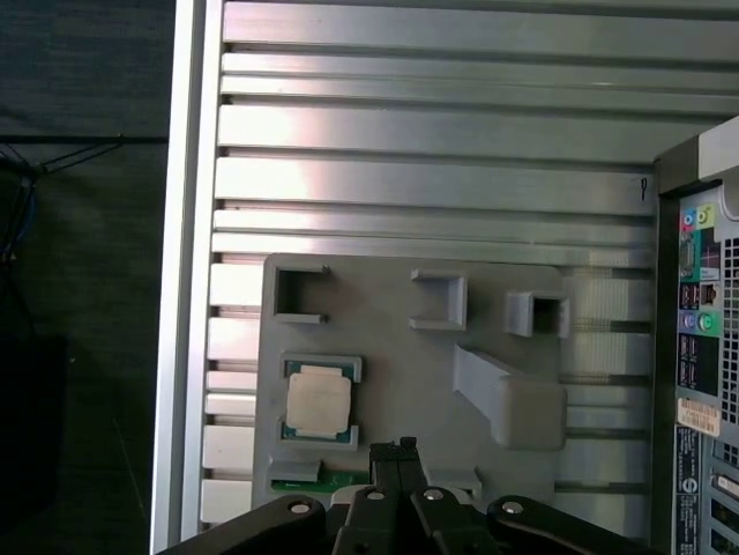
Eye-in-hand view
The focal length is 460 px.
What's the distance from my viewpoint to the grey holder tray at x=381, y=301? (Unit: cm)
33.3
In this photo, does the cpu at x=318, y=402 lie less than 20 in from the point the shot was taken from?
Yes
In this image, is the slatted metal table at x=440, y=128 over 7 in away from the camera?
Yes
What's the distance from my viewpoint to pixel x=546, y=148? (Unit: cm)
34.1
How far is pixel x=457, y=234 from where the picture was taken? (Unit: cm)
34.1
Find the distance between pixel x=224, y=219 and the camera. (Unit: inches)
13.5
